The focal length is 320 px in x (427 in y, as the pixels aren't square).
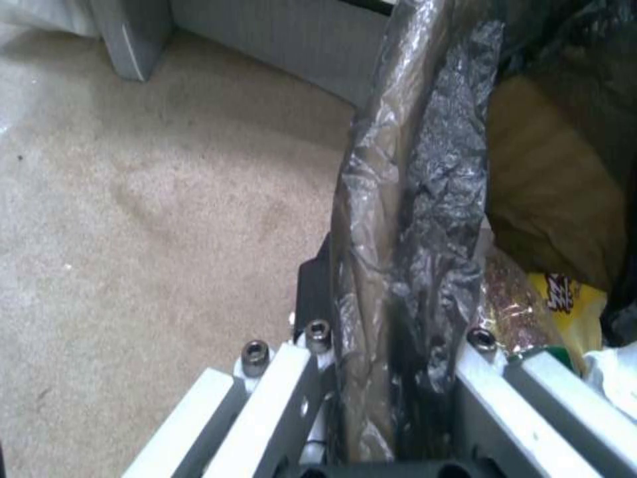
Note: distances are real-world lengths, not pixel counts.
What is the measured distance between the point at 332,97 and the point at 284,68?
10.7 centimetres

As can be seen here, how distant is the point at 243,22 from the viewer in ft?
2.04

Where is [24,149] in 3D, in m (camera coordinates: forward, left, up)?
(0.508, 0.467, 0.112)

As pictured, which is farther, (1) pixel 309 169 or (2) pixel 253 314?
(1) pixel 309 169

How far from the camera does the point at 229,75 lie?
25.27 inches

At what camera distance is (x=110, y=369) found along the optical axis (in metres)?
0.40

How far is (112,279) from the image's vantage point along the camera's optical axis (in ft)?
1.47

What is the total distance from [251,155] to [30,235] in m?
0.33

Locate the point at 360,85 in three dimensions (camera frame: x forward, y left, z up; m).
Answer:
(0.618, -0.083, 0.226)

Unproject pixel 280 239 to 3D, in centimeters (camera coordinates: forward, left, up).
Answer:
(51.2, 5.8, 0.4)

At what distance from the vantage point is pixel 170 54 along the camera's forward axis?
25.23 inches

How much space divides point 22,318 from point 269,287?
31.6 cm

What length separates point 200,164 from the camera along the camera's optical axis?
0.55 m

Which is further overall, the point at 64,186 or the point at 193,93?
the point at 193,93

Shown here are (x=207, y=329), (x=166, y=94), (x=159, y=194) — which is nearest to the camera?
(x=207, y=329)

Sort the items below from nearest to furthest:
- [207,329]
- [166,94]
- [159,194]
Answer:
[207,329] < [159,194] < [166,94]

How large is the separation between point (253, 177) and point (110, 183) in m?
0.22

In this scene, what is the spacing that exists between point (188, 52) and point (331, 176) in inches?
14.01

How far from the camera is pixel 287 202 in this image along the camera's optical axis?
0.54m

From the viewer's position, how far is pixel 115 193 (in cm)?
50.2

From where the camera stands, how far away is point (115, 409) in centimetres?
38.5

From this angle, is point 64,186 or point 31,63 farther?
point 31,63

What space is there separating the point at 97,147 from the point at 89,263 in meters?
0.17
